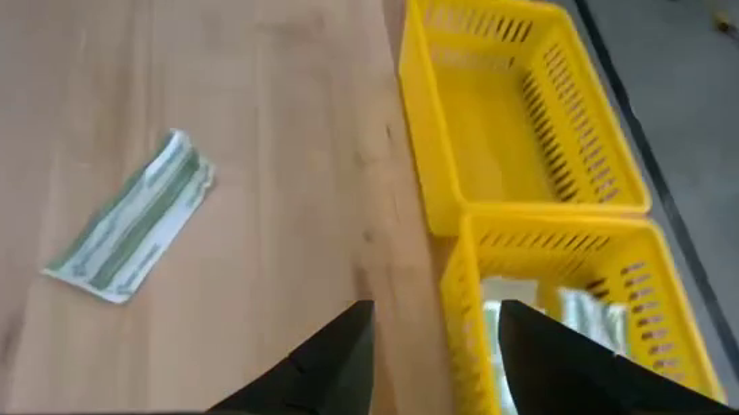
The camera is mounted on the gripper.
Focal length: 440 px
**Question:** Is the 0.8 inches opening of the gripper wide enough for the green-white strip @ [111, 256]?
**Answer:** No.

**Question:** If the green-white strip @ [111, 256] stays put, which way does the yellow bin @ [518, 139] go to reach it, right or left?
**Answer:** Left.

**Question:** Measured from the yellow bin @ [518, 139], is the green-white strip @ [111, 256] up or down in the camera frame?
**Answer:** Down.

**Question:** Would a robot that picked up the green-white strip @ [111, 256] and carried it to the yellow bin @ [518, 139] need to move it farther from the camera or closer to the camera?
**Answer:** Farther.

